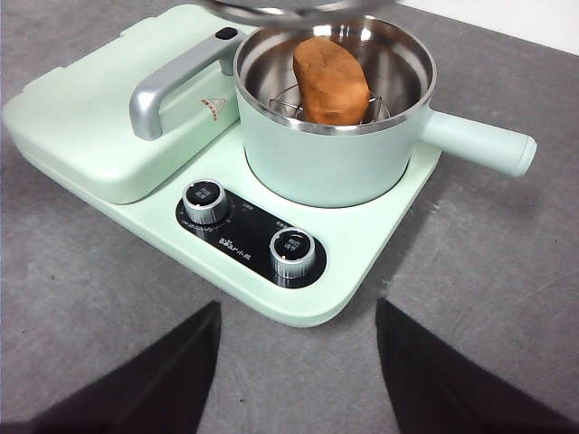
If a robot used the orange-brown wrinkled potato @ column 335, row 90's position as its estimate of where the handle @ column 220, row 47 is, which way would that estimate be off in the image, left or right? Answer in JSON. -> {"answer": "right"}
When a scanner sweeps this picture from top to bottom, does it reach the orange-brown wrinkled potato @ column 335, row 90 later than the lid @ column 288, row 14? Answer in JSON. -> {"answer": "yes"}
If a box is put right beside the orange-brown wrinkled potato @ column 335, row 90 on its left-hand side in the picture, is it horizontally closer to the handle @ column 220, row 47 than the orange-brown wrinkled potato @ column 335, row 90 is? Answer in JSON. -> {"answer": "yes"}
